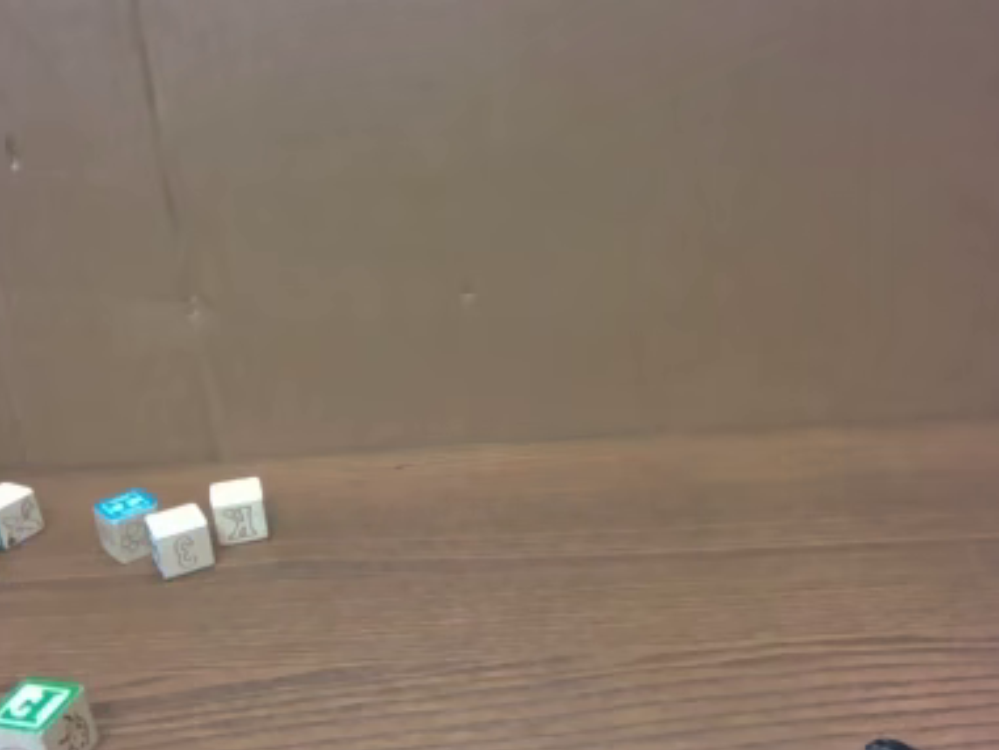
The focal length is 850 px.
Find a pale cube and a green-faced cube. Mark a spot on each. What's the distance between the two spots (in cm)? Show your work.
Pale cube: pixel (179, 541), depth ≈ 48.2 cm
Green-faced cube: pixel (40, 725), depth ≈ 33.9 cm
Difference in the image plane ≈ 6.3 cm
Depth difference = 48.2 - 33.9 = 14.3 cm
Total distance = √(difference in the image plane² + depth difference²) = √(6.3² + 14.3²) = 15.6 cm
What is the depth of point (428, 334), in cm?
59.8
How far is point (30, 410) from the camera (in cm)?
62.7
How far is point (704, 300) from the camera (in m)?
0.587
